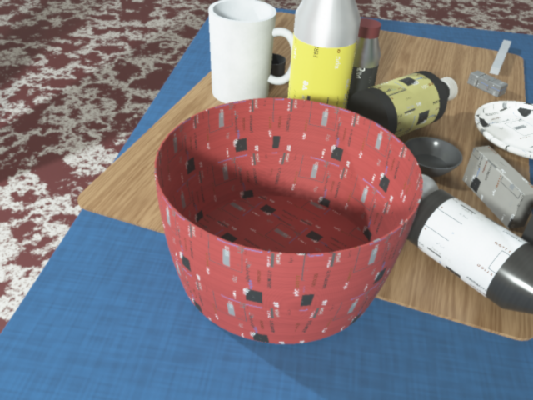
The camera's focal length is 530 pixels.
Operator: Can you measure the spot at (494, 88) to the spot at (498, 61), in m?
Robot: 0.104
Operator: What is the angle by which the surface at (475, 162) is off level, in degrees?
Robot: 90
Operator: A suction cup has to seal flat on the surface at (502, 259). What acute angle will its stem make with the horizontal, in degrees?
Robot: 51
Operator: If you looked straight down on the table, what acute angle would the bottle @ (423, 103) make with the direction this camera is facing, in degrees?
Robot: 51
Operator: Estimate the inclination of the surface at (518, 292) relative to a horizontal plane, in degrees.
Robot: 73
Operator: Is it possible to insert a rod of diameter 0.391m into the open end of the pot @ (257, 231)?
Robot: no
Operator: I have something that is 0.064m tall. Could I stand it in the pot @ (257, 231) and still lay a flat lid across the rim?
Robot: yes
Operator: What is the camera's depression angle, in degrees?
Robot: 39
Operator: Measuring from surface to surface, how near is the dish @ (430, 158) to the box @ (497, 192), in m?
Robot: 0.007
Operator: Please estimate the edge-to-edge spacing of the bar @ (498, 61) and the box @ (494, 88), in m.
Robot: 0.044
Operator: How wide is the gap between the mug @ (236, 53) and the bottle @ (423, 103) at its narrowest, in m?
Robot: 0.089
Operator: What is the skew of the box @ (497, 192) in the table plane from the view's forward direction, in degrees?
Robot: 18
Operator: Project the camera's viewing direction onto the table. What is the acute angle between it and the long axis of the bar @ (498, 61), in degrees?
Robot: 25
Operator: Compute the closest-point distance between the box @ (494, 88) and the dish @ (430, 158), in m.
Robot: 0.194
